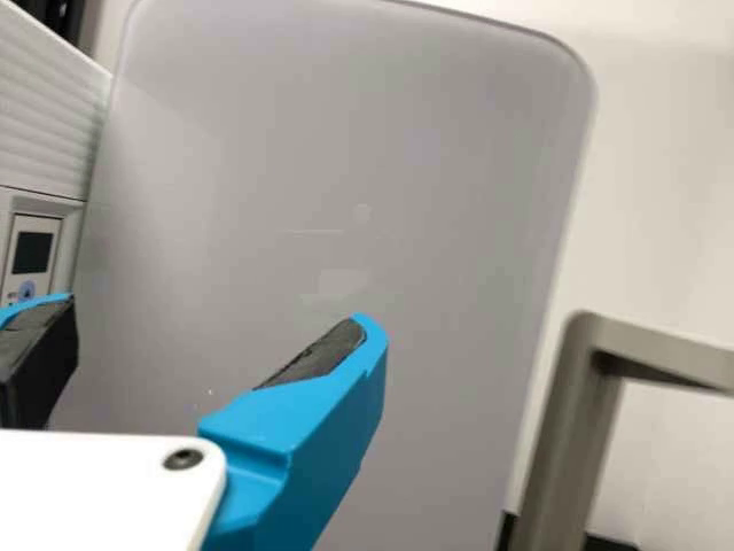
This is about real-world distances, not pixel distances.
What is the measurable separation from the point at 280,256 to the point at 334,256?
32mm

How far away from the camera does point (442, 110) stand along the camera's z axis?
28.1 centimetres

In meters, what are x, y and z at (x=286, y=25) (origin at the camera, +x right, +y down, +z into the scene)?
(-0.044, -0.136, 0.285)

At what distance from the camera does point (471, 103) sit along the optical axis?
280 mm

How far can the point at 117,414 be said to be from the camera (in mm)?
313

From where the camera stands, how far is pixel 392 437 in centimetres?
29.5

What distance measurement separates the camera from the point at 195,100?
29.9 cm

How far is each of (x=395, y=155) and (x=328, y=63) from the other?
0.204 feet

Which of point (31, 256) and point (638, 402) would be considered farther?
point (638, 402)

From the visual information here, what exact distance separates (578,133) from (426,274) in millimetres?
111

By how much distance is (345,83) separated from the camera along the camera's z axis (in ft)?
0.94

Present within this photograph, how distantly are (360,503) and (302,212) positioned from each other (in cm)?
17.2

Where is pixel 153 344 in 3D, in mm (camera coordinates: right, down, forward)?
(-127, 42, 309)

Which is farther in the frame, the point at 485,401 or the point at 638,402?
the point at 638,402

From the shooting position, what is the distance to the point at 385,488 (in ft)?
0.98

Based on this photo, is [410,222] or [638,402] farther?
[638,402]

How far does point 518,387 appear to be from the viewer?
0.28 m

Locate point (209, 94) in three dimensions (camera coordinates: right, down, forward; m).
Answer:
(-0.090, -0.103, 0.297)

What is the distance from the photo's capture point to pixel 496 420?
288 mm

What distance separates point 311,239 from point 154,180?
10.0 cm

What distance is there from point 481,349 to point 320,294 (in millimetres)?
95
